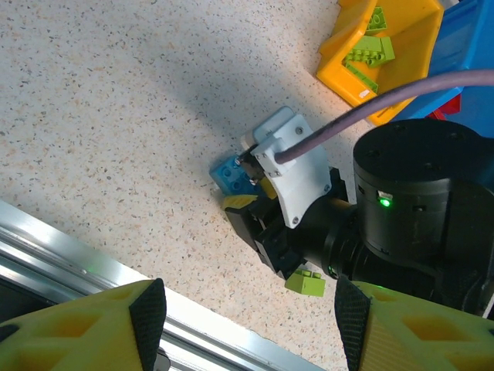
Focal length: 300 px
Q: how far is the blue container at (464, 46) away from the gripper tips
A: Approx. 44.5 centimeters.
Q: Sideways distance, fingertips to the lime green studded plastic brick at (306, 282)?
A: 5.9 centimeters right.
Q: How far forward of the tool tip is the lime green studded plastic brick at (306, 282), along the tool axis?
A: Approx. 17.5 centimeters.
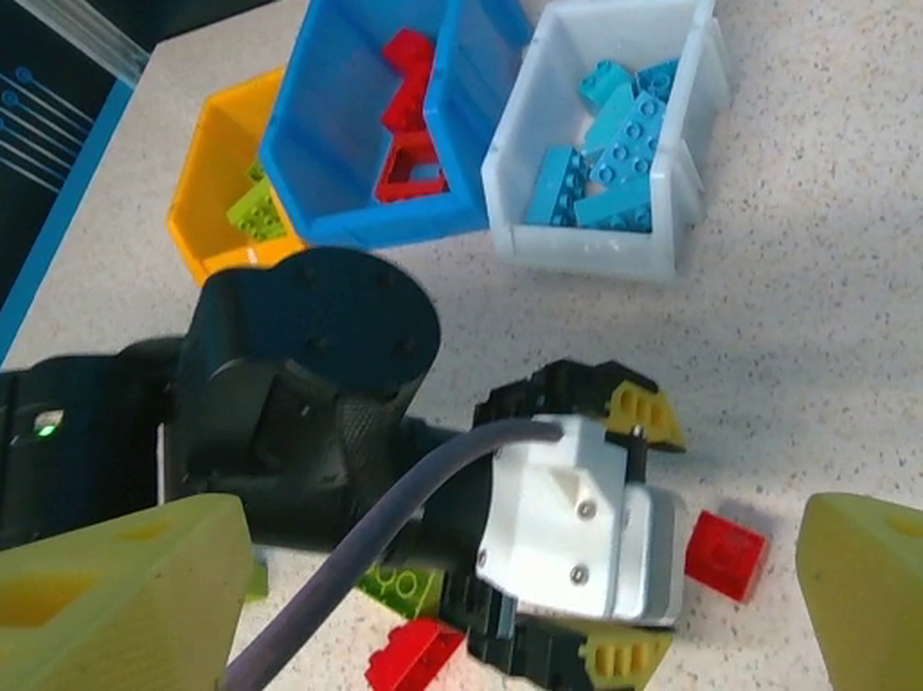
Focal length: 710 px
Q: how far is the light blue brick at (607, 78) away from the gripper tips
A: Approx. 43.9 centimeters.
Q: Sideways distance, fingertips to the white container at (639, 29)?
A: 8.2 centimeters right.
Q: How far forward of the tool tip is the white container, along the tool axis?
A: Approx. 42.3 centimeters.
